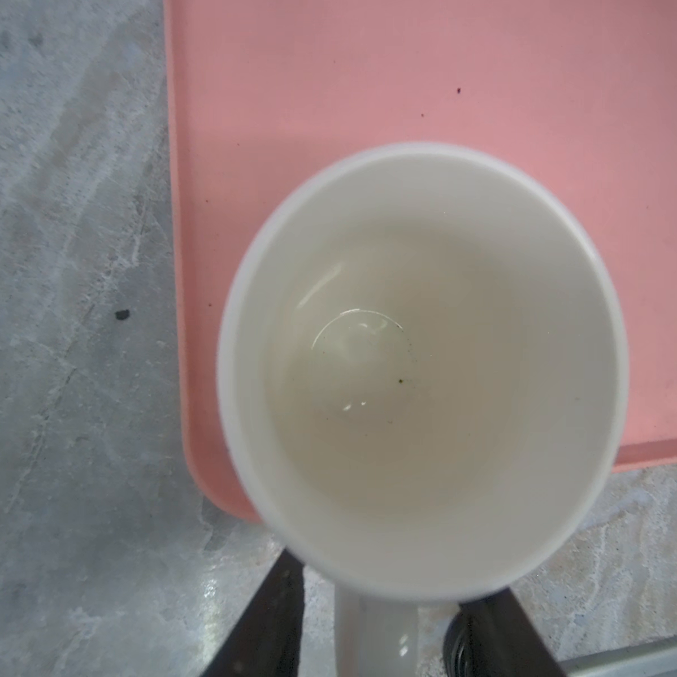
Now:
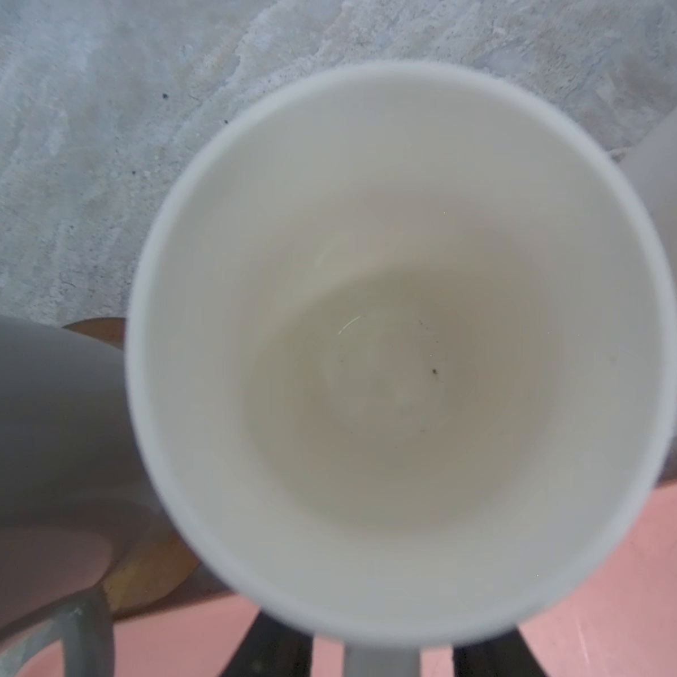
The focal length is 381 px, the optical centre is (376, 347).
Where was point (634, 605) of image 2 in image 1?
[639, 21]
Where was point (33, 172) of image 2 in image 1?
out of view
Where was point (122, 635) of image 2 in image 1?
out of view
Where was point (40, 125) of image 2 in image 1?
out of view
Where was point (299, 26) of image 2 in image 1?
out of view
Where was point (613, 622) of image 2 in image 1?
[624, 26]
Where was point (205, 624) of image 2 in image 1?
out of view
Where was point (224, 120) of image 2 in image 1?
out of view
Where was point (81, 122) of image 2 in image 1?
out of view
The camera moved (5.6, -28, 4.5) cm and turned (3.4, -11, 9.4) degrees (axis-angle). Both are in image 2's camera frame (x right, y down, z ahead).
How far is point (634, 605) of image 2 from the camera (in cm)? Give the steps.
Match in image 1: (639, 21)
Lens distortion: small, but non-square pixels can throw off triangulation
Depth ≈ 15.0 cm
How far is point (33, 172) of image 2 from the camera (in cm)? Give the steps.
Match in image 1: out of view, so can't triangulate
Depth ≈ 17.8 cm
